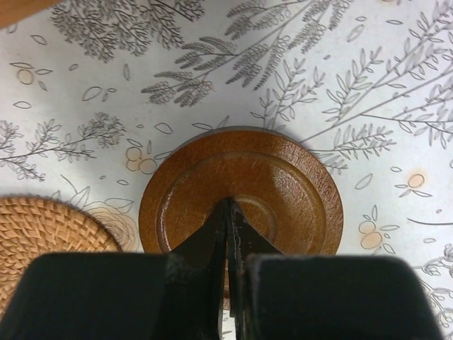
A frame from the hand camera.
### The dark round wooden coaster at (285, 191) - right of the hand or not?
Yes.

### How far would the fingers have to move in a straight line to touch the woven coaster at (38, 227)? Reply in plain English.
About 0.107 m.

